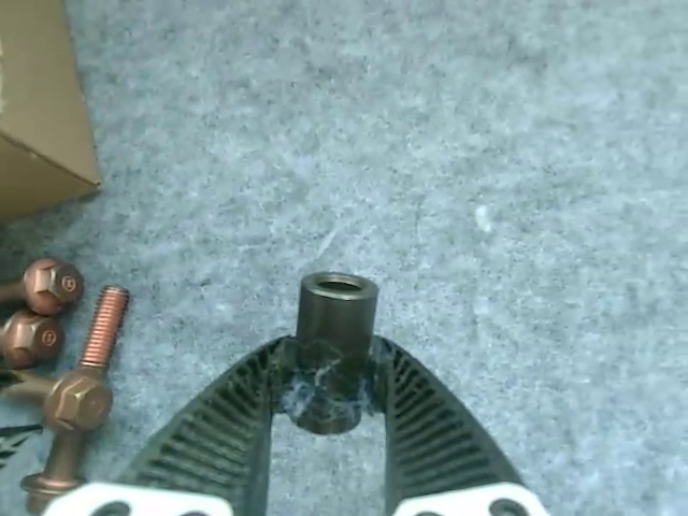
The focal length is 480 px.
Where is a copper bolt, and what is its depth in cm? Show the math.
Location: (51, 284)
Edge pixels: (27, 268), (56, 313)
Span in the image = √((56 − 27)² + (313 − 268)²) = 54 px
Physical span ≈ 1.8 cm
Depth = focal length × physical span ÷ span in the image = 480 × 1.8 ÷ 54 = 16.0 cm
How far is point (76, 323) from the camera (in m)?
0.18
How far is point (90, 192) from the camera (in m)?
0.18
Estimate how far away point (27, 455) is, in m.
0.17
